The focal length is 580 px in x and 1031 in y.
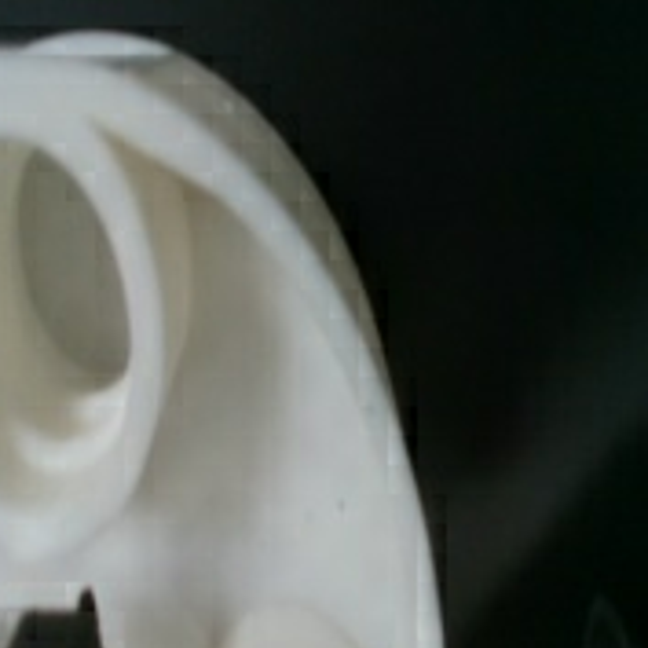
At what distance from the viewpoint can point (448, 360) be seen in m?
0.103

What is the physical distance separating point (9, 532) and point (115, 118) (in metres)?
0.032

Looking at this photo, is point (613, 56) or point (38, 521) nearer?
point (38, 521)

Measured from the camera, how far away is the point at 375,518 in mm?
94

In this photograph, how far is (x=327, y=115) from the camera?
0.095m

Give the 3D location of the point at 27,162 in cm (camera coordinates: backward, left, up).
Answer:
(-8.4, 4.4, 1.3)

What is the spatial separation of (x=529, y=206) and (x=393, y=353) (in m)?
0.027

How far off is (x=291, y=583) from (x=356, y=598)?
0.011 m

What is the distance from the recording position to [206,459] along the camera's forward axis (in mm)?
92

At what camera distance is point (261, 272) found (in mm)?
87

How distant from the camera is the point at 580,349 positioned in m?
0.104

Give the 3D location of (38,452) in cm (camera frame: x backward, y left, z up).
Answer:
(-7.7, 3.9, -1.0)

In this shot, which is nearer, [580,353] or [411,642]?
[411,642]

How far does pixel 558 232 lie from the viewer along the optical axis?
100 mm

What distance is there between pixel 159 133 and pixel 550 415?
7.5cm

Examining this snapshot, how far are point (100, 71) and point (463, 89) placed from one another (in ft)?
0.188

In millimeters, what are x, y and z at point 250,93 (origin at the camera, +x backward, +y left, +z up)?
(-94, 12, 21)

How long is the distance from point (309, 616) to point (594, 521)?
0.055 m

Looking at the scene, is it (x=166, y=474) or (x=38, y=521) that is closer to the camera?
(x=38, y=521)

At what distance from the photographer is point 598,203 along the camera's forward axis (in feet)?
0.328

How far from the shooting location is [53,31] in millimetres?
91
